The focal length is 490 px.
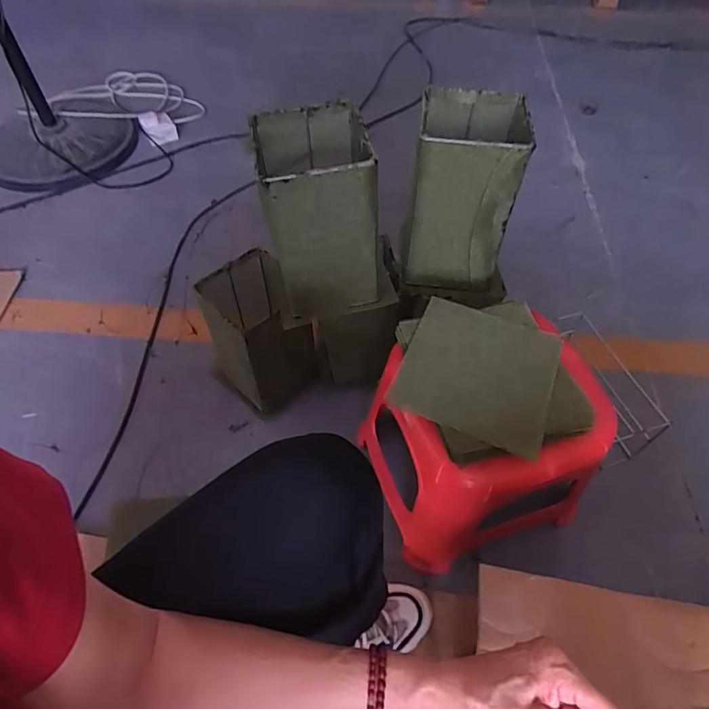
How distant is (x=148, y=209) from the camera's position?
131.7 cm

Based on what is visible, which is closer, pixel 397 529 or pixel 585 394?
pixel 585 394

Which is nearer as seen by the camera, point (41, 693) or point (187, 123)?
point (41, 693)

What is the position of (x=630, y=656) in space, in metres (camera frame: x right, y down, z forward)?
(0.236, 0.259, 0.423)

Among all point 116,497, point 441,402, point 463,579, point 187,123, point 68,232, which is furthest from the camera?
point 187,123

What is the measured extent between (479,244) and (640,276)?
700mm

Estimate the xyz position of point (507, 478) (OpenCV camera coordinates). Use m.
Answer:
(0.179, 0.145, 0.579)

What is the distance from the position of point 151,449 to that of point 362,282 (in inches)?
20.03

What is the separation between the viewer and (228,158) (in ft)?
4.42

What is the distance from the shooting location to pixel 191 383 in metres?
0.98

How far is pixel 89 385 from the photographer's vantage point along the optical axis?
985mm

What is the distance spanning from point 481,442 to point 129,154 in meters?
1.34

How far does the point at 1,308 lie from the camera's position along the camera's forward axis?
1.09 metres

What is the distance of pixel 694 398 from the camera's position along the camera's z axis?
0.93 m

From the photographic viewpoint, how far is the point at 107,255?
4.024 feet

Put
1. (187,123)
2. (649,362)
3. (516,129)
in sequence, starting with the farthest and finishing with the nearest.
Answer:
(187,123) > (649,362) > (516,129)

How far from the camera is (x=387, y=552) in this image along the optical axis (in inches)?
30.90

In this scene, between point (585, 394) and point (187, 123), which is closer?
point (585, 394)

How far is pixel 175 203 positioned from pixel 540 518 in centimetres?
115.5

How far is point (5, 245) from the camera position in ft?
4.03

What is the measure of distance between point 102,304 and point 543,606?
1.03 meters

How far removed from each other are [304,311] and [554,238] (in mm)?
817

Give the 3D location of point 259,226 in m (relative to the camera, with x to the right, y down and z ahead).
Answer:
(-0.247, -0.334, 1.294)
